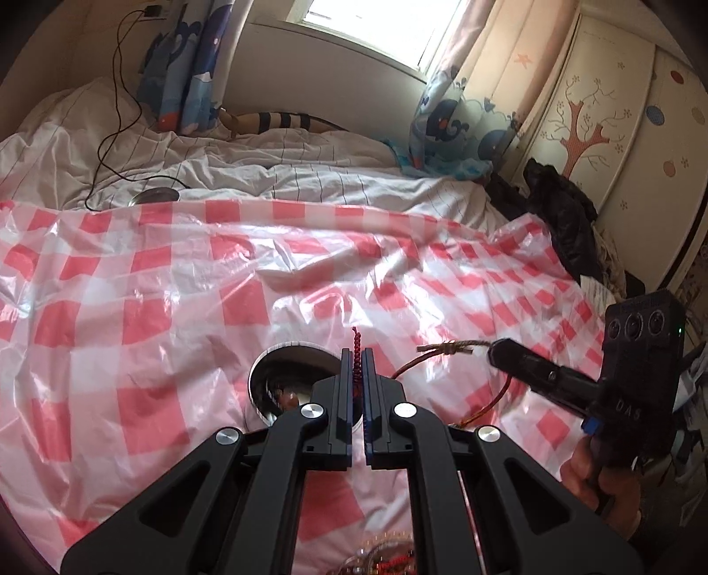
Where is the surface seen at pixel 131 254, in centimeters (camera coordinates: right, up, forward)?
(-29.6, 4.6, 27.6)

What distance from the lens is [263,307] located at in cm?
29.5

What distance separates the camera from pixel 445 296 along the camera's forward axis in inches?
17.37

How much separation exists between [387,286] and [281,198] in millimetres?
301

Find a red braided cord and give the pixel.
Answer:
[356, 339]

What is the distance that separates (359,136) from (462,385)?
0.893 m

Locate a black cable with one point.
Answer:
[115,111]

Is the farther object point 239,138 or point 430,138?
point 430,138

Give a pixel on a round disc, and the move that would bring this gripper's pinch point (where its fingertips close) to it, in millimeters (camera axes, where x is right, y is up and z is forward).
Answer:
[155, 195], offset (-349, 200, 242)

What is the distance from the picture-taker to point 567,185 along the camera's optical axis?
2.712 feet

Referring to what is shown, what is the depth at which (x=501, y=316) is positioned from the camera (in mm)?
453

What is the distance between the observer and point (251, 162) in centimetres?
58.7

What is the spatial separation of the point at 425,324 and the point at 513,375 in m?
0.243

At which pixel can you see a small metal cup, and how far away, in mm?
(290, 354), 238 mm

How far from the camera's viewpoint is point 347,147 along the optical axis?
0.829 meters

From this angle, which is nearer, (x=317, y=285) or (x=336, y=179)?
(x=317, y=285)

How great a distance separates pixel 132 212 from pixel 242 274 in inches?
9.71

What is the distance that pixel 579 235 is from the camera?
69.7 cm

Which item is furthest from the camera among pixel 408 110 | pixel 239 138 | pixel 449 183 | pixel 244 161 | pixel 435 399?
pixel 408 110

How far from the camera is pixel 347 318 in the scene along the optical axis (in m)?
0.337

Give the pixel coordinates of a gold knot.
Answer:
[445,350]

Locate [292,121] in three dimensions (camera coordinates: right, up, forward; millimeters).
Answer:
(-200, 556, 776)
